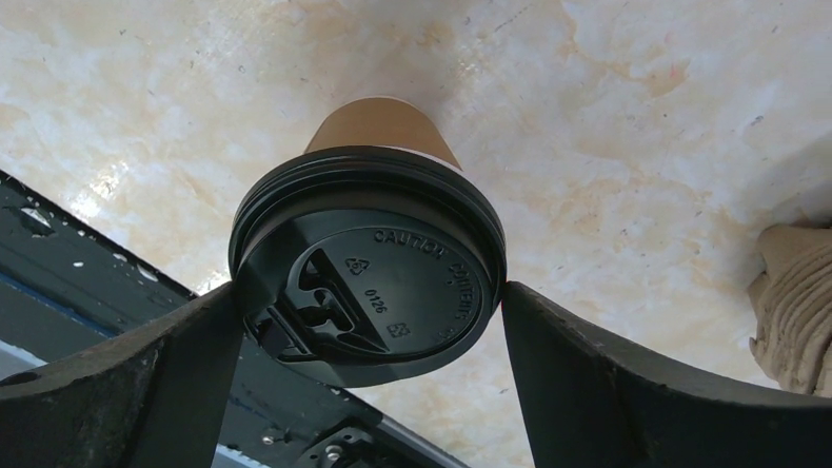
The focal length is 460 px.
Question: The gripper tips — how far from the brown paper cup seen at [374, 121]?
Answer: 3 inches

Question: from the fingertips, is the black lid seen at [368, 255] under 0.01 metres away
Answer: no

